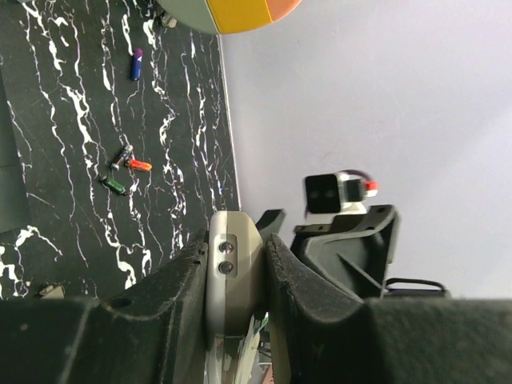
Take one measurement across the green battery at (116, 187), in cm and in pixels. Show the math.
Actual size ~ 4.1 cm
Edge pixels: (99, 176), (127, 194)
Size in pixels = sqrt((127 - 99)**2 + (194 - 176)**2) = 33 px
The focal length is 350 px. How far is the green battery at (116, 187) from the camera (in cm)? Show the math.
Depth = focal length * actual size / size in pixels = 350 * 4.1 / 33 = 43.5 cm
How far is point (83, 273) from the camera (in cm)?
38.5
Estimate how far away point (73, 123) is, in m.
0.377
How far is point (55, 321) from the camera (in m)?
0.033
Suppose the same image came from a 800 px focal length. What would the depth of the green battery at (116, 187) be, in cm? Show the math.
Depth = focal length * actual size / size in pixels = 800 * 4.1 / 33 = 99.4 cm
